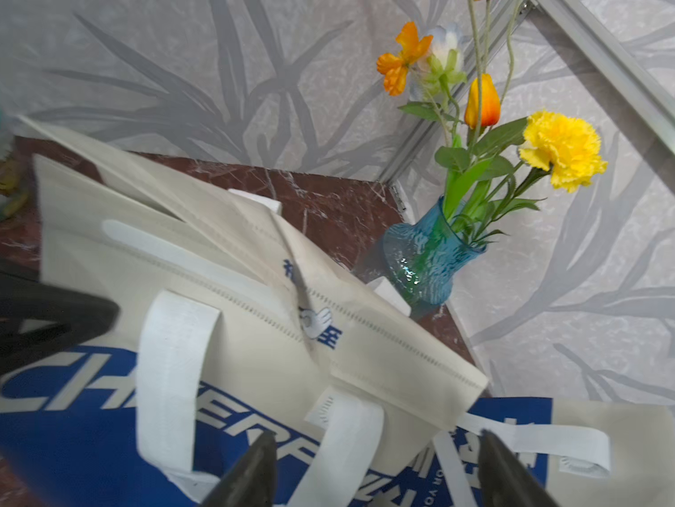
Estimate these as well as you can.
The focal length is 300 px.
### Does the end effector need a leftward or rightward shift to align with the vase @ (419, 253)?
right

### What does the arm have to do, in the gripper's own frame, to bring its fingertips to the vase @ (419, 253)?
right 2.1 in, down 2.5 in and forward 11.5 in

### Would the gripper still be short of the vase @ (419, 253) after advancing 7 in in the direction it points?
yes

